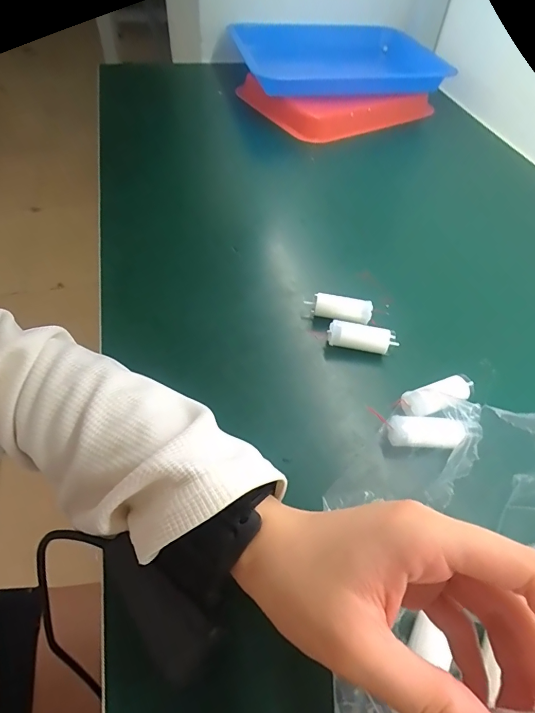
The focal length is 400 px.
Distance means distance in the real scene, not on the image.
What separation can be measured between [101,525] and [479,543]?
0.166 meters

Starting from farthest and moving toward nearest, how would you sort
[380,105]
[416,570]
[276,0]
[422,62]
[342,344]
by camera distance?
[276,0] > [422,62] > [380,105] > [342,344] > [416,570]

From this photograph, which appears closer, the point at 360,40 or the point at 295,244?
the point at 360,40

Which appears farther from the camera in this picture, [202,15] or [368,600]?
[202,15]

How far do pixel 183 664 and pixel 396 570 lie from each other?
0.110 metres

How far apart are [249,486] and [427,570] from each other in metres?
0.078

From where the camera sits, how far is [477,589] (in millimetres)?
156

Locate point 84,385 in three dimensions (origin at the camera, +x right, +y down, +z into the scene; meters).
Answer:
(-0.105, 0.017, 0.232)

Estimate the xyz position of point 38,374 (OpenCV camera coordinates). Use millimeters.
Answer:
(-133, 10, 234)

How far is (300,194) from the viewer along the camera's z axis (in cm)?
90.1

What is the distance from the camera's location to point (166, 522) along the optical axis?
0.580 ft

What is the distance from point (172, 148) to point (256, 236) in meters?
0.346

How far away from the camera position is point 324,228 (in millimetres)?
998

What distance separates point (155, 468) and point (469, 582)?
5.41 inches

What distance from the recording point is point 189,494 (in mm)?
175

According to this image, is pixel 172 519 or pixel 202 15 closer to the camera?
pixel 172 519

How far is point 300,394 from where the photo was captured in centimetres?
31.9

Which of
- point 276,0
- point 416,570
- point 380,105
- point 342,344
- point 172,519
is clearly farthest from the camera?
point 276,0

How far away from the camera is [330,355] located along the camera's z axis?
1.151ft

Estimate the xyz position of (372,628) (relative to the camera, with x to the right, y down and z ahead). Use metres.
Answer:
(0.036, 0.094, 0.140)

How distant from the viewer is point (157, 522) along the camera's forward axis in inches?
7.07

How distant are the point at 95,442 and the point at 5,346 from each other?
0.257 ft

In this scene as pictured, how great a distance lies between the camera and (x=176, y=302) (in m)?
1.364
